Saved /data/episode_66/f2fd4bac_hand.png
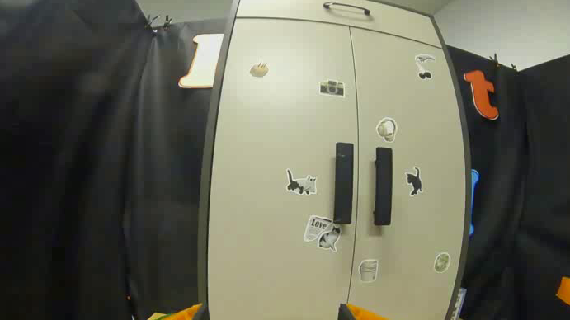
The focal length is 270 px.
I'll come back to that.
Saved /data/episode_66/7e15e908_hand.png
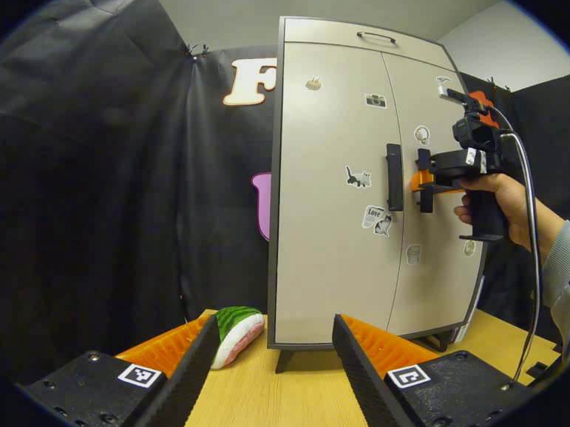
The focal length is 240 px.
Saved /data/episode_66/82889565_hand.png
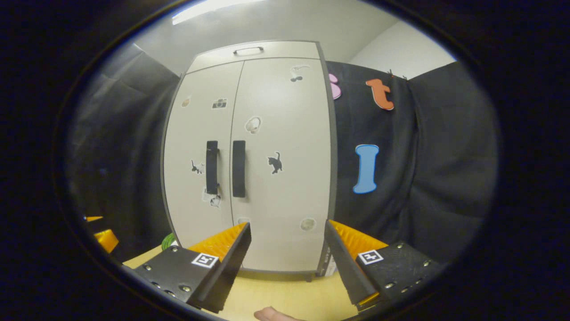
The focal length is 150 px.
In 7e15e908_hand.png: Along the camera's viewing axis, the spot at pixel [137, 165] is 58.0 centimeters out.
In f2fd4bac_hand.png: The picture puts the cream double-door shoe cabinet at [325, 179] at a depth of 42.1 centimeters.
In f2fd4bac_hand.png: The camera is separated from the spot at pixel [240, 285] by 38.1 centimeters.
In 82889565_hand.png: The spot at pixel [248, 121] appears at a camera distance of 34.3 centimeters.
